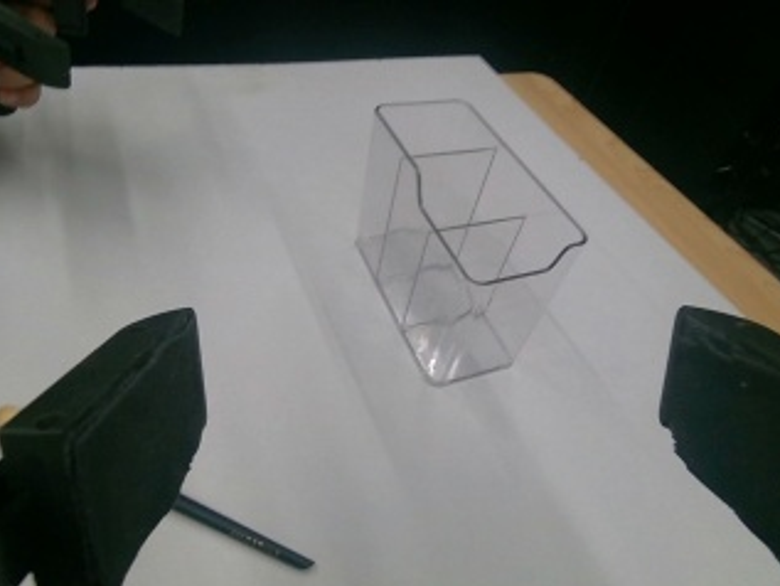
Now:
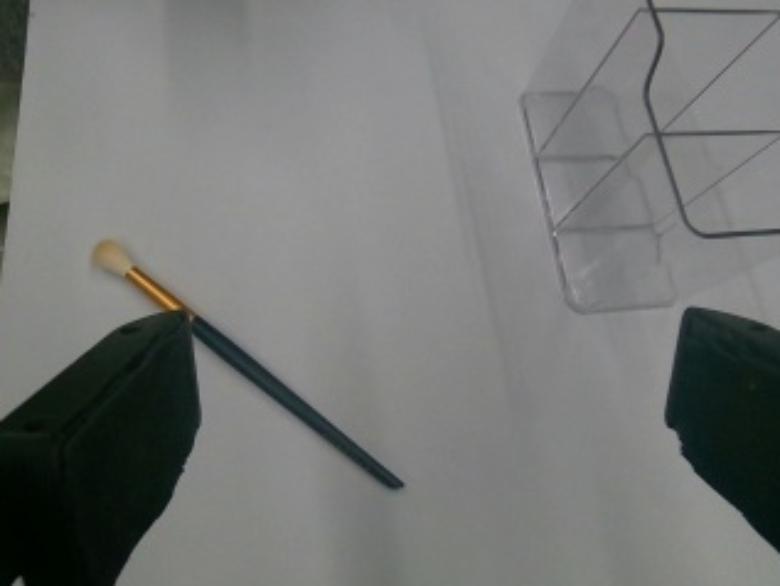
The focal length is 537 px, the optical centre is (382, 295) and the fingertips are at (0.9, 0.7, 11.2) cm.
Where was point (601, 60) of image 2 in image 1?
[392, 197]
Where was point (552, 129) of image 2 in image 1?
[379, 254]
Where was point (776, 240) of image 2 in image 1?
[539, 279]
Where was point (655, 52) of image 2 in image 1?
[417, 179]
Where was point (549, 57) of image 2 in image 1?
[365, 208]
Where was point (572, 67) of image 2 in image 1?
[376, 205]
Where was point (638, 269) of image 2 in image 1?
[475, 343]
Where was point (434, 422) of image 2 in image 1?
[332, 501]
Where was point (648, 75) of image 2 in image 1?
[417, 193]
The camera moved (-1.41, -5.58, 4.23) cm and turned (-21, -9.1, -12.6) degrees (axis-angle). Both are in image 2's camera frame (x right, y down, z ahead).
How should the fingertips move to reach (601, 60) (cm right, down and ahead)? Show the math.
Same point in image 1: (392, 197)
Lens distortion: small
Without the rotation = (392, 197) rotated by (21, 9.1, 12.6) degrees = (536, -19)
Disparity in y = -19 - 60 = -79 px
Pixels from centre = -19 - 295 = -314 px
Depth = (focal length * move down - pixels from centre * move ahead) / disparity = (537 * (-5.58) - (-314) * 4.23) / (-79) = (-2996.46 - (-1328.22)) / (-79) = -1668.24 / (-79) = 21.1 cm
Right of the camera = (x - centre x) * depth / focal length = (601 - 382) * 21.1 / 537 = 8.6 cm
Down from the camera = (y - centre y) * depth / focal length = (60 - 295) * 21.1 / 537 = -9.2 cm
From the fingertips = (right, down, depth) - fingertips = (8.6, -9.2, 21.1) - (0.9, 0.7, 11.2) = (7.7, -9.9, 9.9) cm
Between the fingers? no
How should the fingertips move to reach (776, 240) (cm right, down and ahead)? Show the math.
Same point in image 1: (539, 279)
Lens distortion: small
Without the rotation = (539, 279) rotated by (21, 9.1, 12.6) degrees = (676, 115)
Disparity in y = 115 - 240 = -125 px
Pixels from centre = 115 - 295 = -180 px
Depth = (focal length * move down - pixels from centre * move ahead) / disparity = (537 * (-5.58) - (-180) * 4.23) / (-125) = (-2996.46 - (-761.4)) / (-125) = -2235.06 / (-125) = 17.9 cm
Right of the camera ≈ 13.3 cm
Down from the camera ≈ -1.9 cm
From the fingertips = (right, down, depth) - fingertips = (13.3, -1.9, 17.9) - (0.9, 0.7, 11.2) = (12.4, -2.6, 6.7) cm
Between the fingers? no
